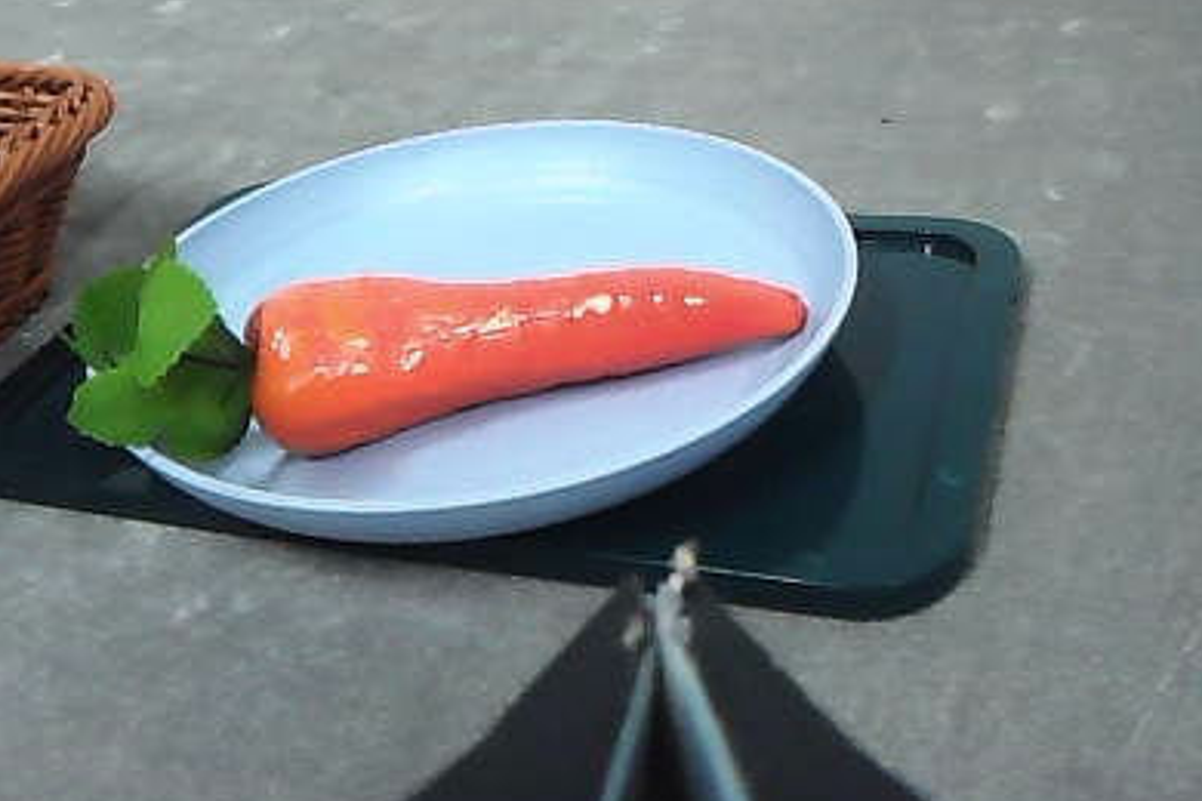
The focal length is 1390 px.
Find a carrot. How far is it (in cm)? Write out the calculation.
Pixel: (365, 358)
Edges: (253, 384), (695, 270)
Size in the image = √((695 - 253)² + (384 - 270)²) = 456 px
Real size ≈ 11.2 cm
Distance from the camera = focal length · real size / size in the image = 1390 · 11.2 / 456 = 34.1 cm
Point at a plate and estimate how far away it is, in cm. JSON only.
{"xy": [543, 195], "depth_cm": 43.6}
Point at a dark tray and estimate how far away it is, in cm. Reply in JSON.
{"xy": [842, 512], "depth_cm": 31.5}
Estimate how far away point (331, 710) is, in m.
0.288
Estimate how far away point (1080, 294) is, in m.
0.390
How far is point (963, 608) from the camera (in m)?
0.296
